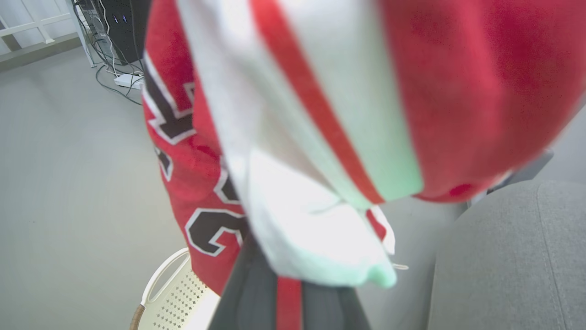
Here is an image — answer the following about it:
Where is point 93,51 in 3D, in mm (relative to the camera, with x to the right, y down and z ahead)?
(-1423, -818, 1551)

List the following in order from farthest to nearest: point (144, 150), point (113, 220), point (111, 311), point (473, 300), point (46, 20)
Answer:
point (46, 20), point (144, 150), point (113, 220), point (111, 311), point (473, 300)

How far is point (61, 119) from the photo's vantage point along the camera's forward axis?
3.497 ft

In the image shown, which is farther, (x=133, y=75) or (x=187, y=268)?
(x=133, y=75)

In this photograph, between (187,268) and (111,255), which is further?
(111,255)

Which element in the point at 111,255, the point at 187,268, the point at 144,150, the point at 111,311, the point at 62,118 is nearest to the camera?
the point at 187,268

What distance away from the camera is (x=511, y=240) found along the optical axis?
262 millimetres

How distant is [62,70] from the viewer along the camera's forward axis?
1567 mm

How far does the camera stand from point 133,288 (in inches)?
20.02

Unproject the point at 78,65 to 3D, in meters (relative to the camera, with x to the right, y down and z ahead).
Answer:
(-1.592, -0.742, 1.613)

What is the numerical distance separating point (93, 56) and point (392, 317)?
2292 millimetres

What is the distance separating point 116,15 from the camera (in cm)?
133.1

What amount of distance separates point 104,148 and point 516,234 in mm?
1217

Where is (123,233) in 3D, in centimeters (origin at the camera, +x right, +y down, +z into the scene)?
(-46.6, 19.4, 61.3)

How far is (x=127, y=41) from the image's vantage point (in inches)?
57.54

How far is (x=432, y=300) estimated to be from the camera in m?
0.369

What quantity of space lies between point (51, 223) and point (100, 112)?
0.683 m

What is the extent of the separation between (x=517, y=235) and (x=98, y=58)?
2287 mm

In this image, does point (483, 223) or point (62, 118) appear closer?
point (483, 223)

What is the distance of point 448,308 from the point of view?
0.311 m

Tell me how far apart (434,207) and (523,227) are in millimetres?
433

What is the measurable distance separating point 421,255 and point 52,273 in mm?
942

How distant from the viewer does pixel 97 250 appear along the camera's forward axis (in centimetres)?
57.6
